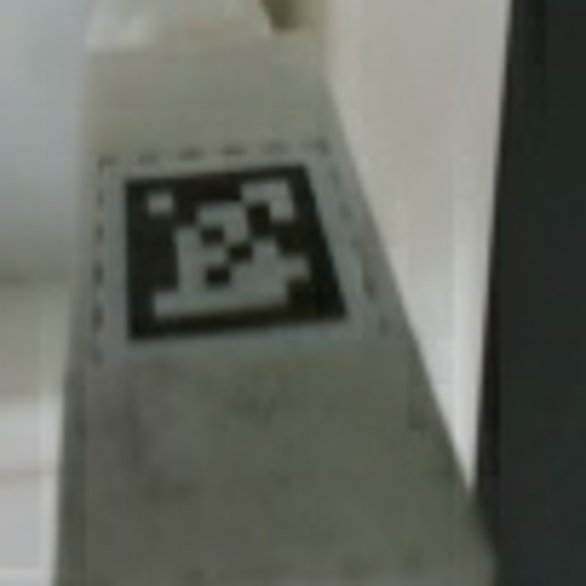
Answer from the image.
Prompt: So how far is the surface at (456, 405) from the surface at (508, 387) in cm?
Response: 3.9 cm

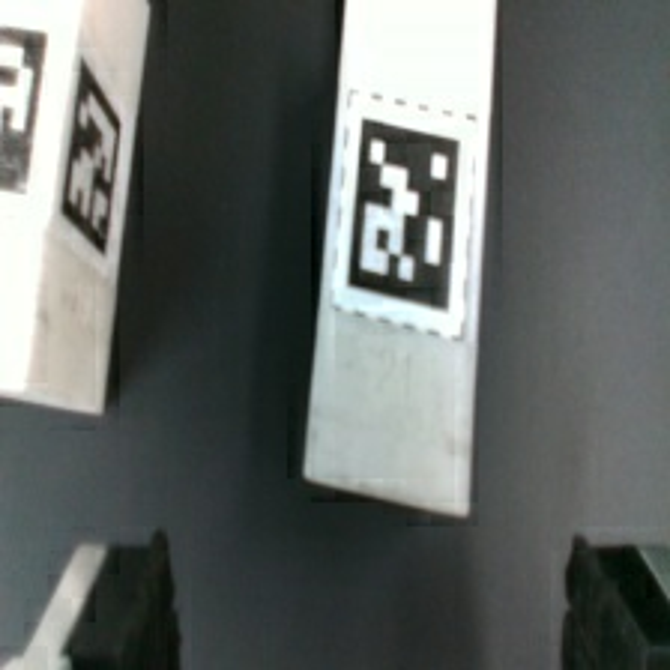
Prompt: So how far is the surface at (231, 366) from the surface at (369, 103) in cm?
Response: 5.1 cm

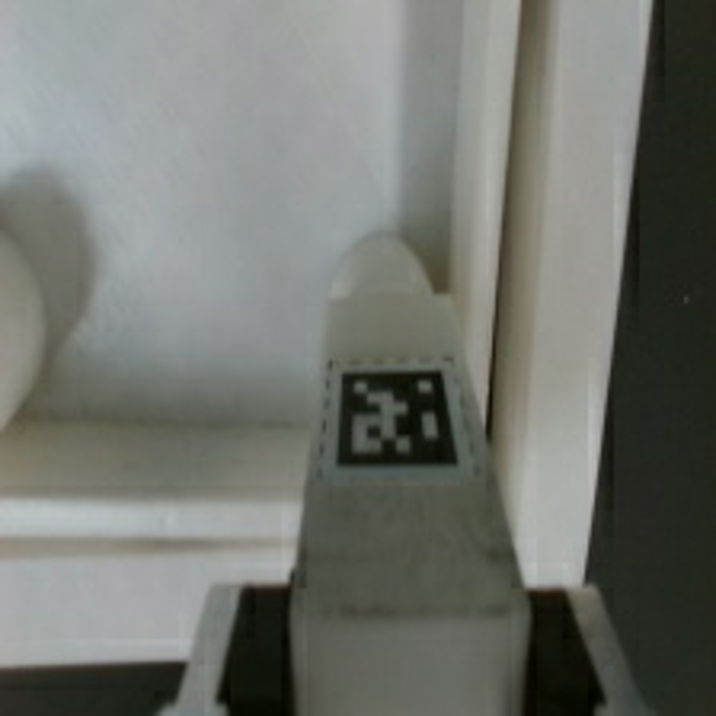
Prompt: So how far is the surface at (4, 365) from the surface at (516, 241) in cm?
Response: 13.5 cm

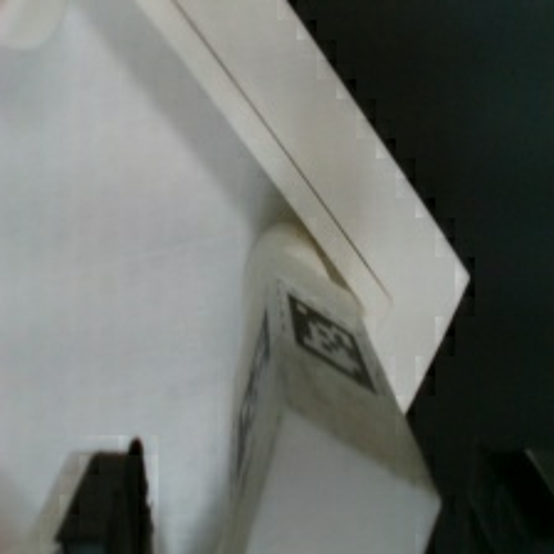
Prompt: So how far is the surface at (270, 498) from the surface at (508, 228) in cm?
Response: 14.5 cm

